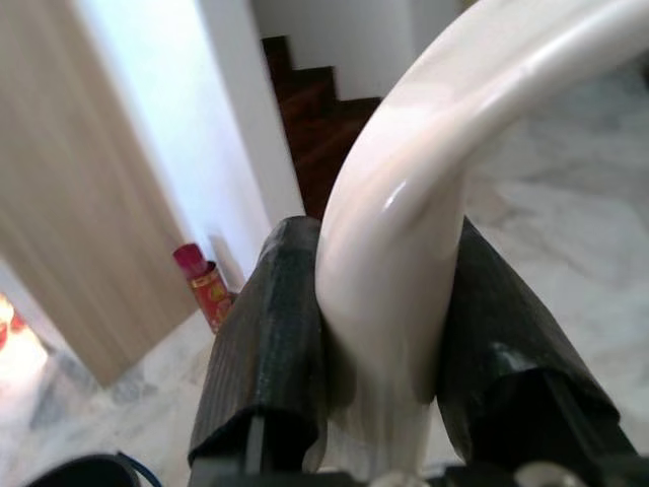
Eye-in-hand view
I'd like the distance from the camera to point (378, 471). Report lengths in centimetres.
7.8
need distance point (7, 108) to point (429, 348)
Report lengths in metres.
1.131
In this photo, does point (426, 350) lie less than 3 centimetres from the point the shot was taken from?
nope
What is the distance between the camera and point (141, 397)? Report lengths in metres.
1.113
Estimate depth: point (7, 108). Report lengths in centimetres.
89.3
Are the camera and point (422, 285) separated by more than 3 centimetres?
yep
